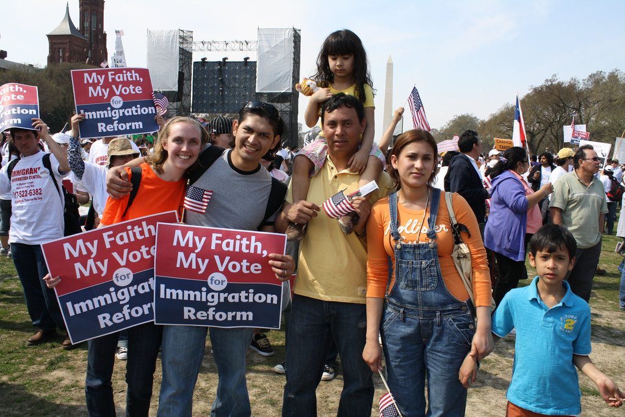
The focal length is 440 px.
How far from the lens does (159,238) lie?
95.3 inches

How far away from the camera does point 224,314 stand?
2.46 m

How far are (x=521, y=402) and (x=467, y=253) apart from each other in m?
0.95

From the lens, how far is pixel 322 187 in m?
2.58

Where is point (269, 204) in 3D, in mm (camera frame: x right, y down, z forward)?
(-255, -25, 2607)

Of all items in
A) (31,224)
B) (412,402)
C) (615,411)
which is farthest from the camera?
(31,224)

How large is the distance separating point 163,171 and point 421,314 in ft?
5.31

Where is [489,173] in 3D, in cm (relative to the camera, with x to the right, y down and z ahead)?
(236, -47, 588)

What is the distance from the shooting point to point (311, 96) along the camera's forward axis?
3039mm

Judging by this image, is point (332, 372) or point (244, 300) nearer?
point (244, 300)

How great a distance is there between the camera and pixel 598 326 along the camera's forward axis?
5.59 meters

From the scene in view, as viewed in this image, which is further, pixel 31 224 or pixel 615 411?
pixel 31 224

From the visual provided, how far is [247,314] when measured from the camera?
2506 mm

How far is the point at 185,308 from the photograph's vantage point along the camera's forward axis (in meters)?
2.42

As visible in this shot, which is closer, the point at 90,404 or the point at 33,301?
the point at 90,404

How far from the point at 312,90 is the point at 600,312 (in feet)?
18.3

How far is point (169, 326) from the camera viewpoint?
2.44 meters

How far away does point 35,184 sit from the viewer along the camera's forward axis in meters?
4.58

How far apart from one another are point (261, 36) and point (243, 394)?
38.4m

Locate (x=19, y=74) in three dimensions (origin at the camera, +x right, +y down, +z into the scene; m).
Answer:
(-24.98, -11.38, 37.41)

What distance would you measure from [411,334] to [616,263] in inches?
383

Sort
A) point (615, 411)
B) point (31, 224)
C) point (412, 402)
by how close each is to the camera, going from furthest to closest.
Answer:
point (31, 224) → point (615, 411) → point (412, 402)

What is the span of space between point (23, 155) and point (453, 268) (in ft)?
14.8
